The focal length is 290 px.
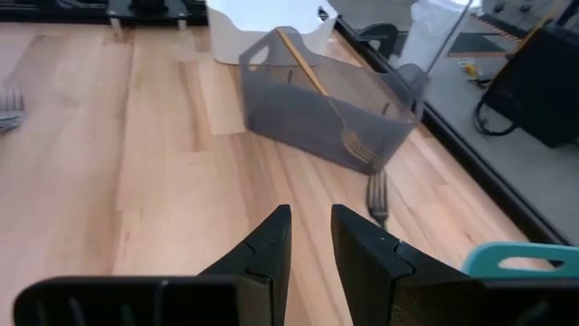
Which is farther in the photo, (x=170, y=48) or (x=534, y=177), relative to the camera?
(x=534, y=177)

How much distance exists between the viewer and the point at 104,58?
0.423 meters

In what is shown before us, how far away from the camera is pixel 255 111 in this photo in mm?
333

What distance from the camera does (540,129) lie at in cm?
183.9

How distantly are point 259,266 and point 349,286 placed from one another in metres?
0.039

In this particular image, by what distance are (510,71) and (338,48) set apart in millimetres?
1911

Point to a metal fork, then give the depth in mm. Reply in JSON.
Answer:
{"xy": [377, 194], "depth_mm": 309}

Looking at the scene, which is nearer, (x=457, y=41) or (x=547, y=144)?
(x=547, y=144)

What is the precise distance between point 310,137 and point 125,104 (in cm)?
23.2

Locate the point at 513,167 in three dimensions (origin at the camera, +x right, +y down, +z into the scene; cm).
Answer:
(129.2, 1.7, 165.7)

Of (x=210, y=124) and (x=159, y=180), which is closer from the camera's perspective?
(x=159, y=180)

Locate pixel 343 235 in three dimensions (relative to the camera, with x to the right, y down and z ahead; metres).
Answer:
(0.018, 0.022, 0.092)

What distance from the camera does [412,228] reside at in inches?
11.34

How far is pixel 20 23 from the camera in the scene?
457mm

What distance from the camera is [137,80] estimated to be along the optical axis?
39.6 centimetres

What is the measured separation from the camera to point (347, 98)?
416 millimetres

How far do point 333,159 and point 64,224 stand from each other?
10.34 inches

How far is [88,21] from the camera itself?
1.594 feet

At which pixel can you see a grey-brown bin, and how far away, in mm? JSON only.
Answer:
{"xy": [326, 100], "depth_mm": 288}
